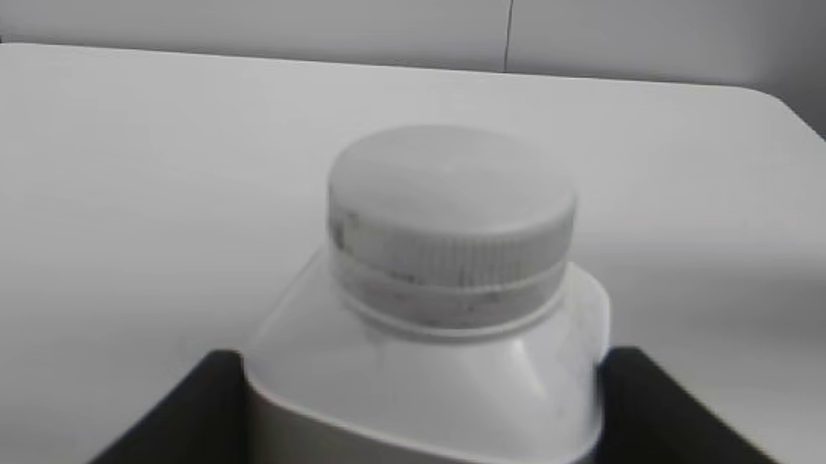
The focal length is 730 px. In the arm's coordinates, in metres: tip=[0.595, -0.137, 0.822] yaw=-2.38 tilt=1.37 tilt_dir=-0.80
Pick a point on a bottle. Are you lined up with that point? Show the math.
Bottle: pixel (428, 416)
Going straight down, the gripper lands: below the image
Gap right in the image ≈ 0.000 m
Gap up in the image ≈ -0.019 m (as if seen from straight overhead; perspective puts the point's pixel above the landing spot)
Image right, in the arm's axes = (cos(yaw), sin(yaw)) = (cos(-2.38), sin(-2.38)) = (-0.724, -0.690)
Image up, in the arm's axes = (-sin(yaw), cos(yaw)) = (0.690, -0.724)
Move = gap right × image right + gap up × image up = 0.000 × (-0.724, -0.690) + (-0.019) × (0.690, -0.724) = (-0.013, 0.014) m
New position = tip + move = (0.595, -0.137) + (-0.013, 0.014) = (0.582, -0.123) m
Length of the move = √((-0.013)² + 0.014²) = 0.019 m
Lined up (within 0.02 m)? 0.019 < 0.02, so yes
